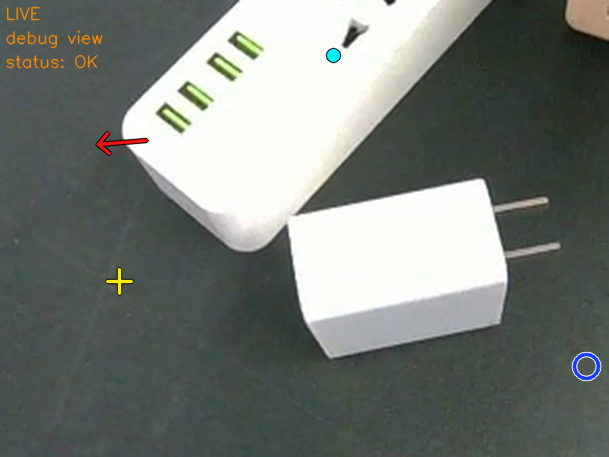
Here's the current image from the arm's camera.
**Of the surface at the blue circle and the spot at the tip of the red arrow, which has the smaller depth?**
surface at the blue circle

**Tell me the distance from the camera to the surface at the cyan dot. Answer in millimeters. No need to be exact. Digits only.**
243

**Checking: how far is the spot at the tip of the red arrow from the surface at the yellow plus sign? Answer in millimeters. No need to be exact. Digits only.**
50

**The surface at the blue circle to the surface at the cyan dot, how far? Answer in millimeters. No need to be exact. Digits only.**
117

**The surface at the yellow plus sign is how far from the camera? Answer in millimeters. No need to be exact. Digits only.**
261

